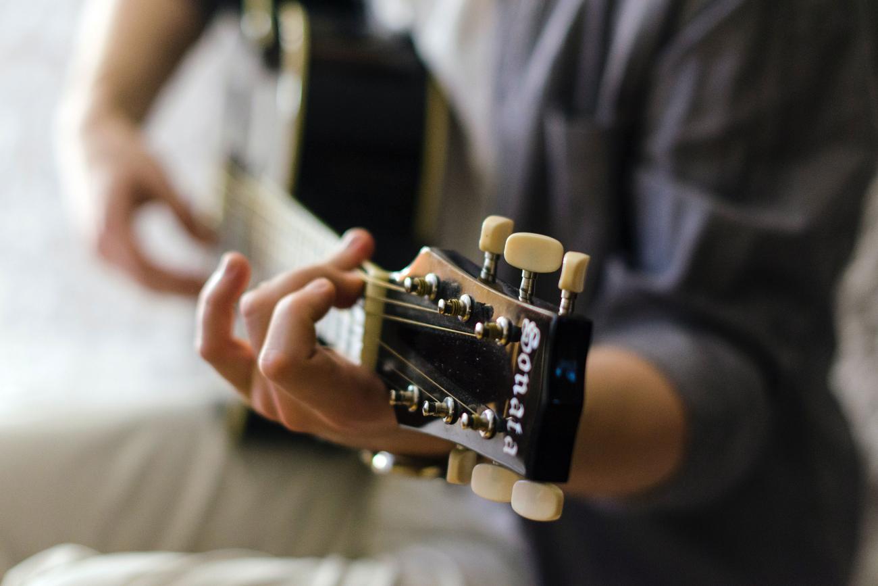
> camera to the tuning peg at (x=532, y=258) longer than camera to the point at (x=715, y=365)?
no
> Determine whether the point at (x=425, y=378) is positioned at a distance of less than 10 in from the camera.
no
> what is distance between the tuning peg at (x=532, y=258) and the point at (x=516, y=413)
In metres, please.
roughly 0.056 m
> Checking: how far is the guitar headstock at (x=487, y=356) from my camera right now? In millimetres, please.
roughly 429 mm
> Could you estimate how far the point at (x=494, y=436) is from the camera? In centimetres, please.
roughly 42.1 cm
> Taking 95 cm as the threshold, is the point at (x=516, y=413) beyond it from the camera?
no
